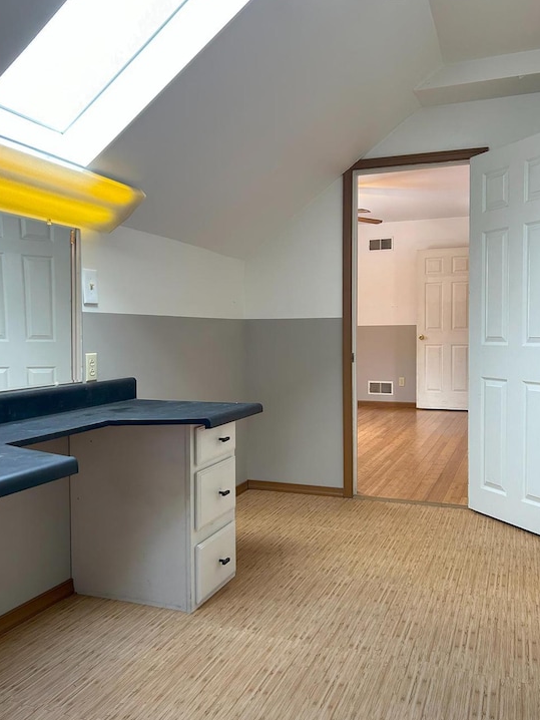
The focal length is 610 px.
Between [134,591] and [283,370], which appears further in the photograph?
[283,370]

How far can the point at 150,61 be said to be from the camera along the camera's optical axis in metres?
2.22

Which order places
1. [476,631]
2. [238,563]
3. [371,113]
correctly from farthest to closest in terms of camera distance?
[371,113], [238,563], [476,631]

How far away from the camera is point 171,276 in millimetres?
3230

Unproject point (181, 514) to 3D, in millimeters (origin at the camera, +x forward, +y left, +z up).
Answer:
(2354, 336, -591)

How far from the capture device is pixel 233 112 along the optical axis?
2624mm

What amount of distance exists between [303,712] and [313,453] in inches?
91.3

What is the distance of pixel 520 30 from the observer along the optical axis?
304 centimetres

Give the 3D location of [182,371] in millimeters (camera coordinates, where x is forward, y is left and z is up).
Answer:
(3353, 475, -63)

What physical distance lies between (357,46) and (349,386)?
1953 mm

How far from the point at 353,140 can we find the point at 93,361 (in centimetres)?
202

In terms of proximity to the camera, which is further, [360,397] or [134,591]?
[360,397]

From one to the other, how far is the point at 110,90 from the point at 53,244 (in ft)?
2.04

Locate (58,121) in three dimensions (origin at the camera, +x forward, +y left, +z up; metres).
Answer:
(2.29, 0.79, 0.89)

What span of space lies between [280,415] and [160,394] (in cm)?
116

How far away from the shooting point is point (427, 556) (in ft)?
9.65

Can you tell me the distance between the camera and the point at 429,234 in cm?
808

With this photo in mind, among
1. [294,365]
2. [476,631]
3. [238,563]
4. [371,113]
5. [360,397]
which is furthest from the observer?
[360,397]

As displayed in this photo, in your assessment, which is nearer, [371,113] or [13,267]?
[13,267]

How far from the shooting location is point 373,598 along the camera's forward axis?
2493 millimetres

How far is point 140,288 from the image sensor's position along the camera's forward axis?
2.96 m

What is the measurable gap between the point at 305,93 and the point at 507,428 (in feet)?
6.70

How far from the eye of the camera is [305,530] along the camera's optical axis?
3.33m
